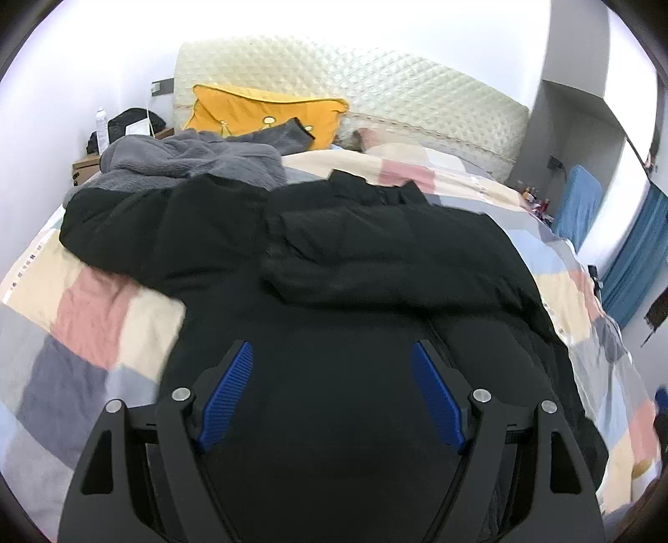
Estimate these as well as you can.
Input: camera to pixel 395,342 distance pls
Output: Estimated at 0.262 m.
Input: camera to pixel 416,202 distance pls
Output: Estimated at 0.508 m.
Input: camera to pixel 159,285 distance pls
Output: Estimated at 0.294 m.
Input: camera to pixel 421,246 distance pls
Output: Estimated at 0.325 m.
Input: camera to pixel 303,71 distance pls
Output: Estimated at 0.806 m.
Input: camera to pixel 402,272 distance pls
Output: Estimated at 0.303 m.
